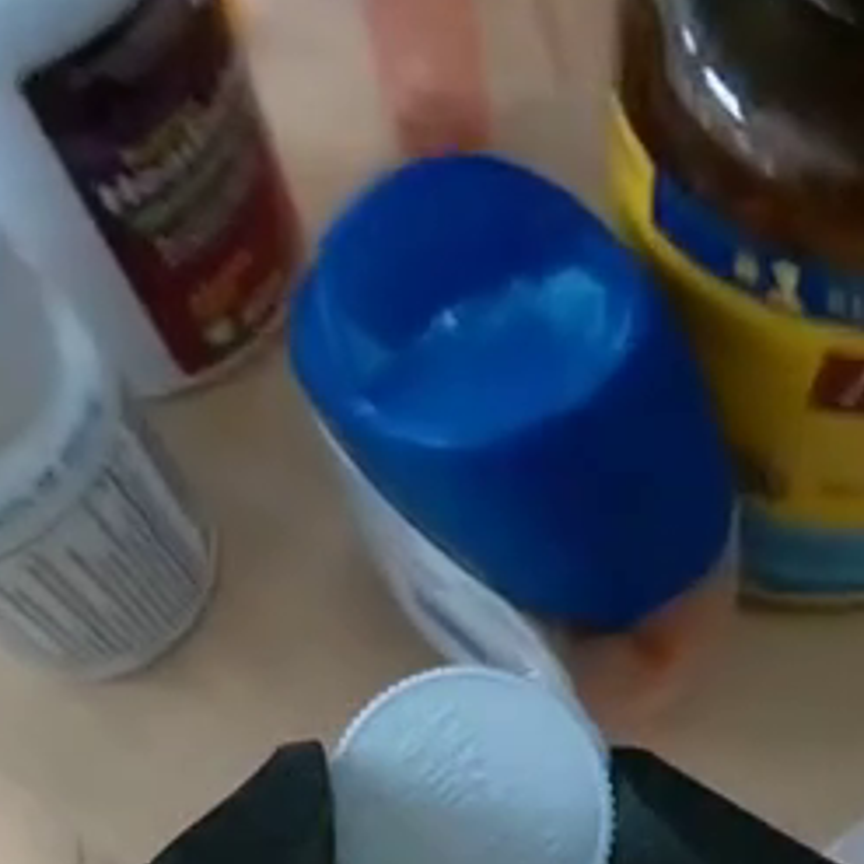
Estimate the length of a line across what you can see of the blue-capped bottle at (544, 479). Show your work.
Real size ≈ 8.6 cm
Opposite edges: (392, 175), (657, 703)
Size in the image = √((657 - 392)² + (703 - 175)²) = 591 px
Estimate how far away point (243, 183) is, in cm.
21.6
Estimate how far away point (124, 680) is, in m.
0.225
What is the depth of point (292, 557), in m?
0.230
